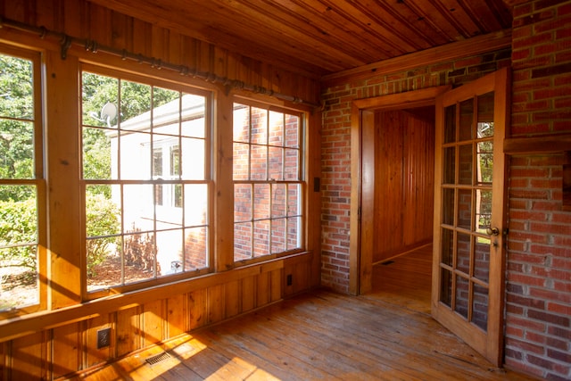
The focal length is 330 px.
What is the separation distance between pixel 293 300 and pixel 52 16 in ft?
10.6

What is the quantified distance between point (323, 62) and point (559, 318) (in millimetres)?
2964

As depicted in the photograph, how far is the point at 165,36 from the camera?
2627 millimetres

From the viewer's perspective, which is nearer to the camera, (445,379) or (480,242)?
(445,379)

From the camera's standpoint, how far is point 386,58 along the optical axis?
3.45 metres

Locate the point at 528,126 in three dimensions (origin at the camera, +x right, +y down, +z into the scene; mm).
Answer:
(1696, -448, 2314)

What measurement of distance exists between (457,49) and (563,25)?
951mm

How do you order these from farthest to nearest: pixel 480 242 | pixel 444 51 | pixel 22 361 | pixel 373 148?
pixel 373 148 → pixel 444 51 → pixel 480 242 → pixel 22 361

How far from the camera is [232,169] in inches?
124

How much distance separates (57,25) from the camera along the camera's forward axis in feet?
6.93

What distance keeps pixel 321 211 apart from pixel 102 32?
286 centimetres

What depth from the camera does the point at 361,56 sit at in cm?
341

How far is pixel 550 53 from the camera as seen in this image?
2.21 meters

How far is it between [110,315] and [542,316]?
3.00 meters

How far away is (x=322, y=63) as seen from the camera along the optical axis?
361 centimetres

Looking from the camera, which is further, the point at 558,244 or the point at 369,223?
the point at 369,223

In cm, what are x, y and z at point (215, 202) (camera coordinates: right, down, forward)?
(-64, 11, 302)

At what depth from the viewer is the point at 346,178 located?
3.88 meters

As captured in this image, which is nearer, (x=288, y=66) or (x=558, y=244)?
(x=558, y=244)

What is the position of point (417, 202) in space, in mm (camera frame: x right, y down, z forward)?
(2652, 252, 6688)

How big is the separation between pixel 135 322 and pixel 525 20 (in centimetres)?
356

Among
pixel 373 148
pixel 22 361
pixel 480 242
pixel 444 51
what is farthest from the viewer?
pixel 373 148

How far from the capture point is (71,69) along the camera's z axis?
2.19m
